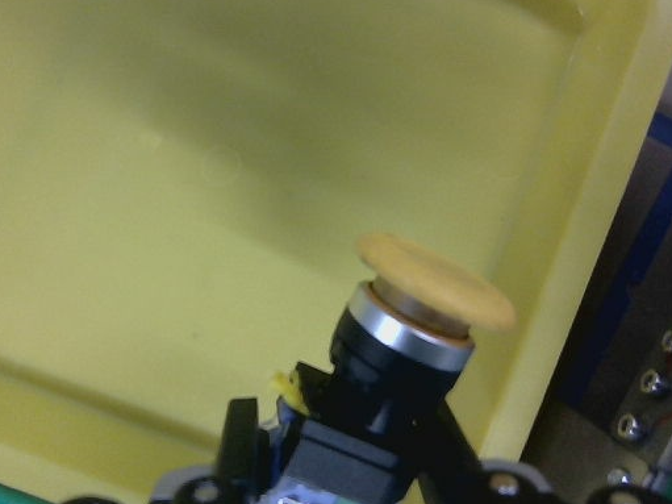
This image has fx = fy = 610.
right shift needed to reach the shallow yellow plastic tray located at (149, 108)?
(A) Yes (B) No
B
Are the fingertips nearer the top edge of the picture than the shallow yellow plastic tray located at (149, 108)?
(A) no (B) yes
A
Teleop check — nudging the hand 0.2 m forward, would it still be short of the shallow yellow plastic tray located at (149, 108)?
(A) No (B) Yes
A
